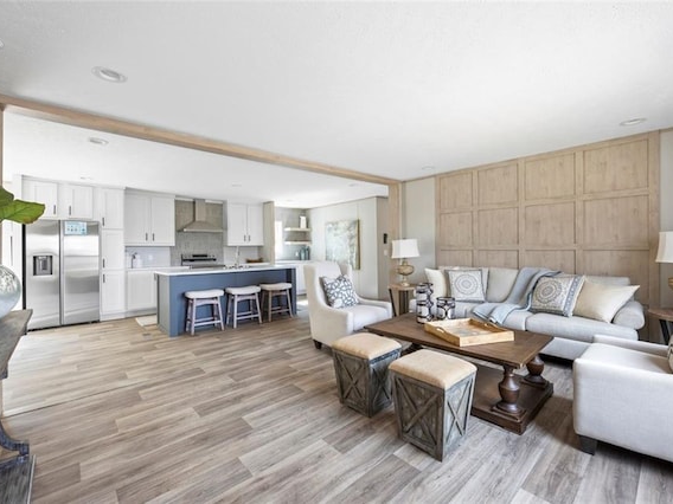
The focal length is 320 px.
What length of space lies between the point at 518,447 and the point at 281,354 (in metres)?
2.37

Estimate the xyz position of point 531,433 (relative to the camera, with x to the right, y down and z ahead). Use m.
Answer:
(1.27, 1.19, 2.11)

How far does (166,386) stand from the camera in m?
2.77

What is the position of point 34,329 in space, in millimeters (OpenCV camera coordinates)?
(-4463, 1144, 4526)

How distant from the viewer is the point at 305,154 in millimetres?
3864

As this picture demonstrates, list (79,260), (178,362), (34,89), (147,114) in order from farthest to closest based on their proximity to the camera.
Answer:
(79,260) > (178,362) > (147,114) > (34,89)

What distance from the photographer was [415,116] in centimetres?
281

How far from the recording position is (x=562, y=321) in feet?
10.2

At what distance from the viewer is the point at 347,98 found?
244cm

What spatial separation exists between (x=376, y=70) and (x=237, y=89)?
993mm

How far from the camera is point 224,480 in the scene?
1.67 metres

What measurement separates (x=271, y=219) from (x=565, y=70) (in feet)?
20.4

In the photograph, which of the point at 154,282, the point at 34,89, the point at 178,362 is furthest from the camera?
the point at 154,282

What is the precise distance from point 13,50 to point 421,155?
3.69 meters

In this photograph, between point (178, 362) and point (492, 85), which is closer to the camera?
point (492, 85)

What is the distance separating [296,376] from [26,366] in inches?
114

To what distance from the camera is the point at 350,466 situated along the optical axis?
1.77 meters

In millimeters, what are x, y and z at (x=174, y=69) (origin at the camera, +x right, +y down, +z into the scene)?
(-1036, -1168, 1983)

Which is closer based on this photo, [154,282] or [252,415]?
[252,415]

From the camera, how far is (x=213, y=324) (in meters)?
4.78

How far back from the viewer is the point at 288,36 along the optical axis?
1.70 m

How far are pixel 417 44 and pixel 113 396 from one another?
3417 mm

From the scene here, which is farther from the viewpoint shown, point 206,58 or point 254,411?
point 254,411
